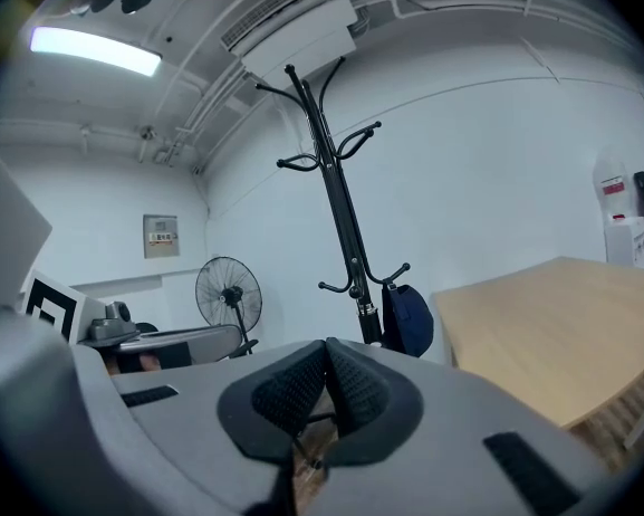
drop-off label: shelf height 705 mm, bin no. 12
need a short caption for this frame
Gripper view of a white-walled room

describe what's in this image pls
A wide-angle gripper camera view of a white room with a black coat stand holding a dark blue item, a standing fan, a light wood table and a ceiling light.

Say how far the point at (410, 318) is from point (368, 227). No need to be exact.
The point at (410, 318) and point (368, 227) sit about 1.0m from each other.

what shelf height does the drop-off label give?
The label gives a shelf height of 705 mm.

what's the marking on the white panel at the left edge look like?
It's a bold black and white pattern of square, angular shapes, like a fiducial marker.

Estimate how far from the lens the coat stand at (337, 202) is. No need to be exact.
Along the camera's viewing axis, the coat stand at (337, 202) is 0.4m out.

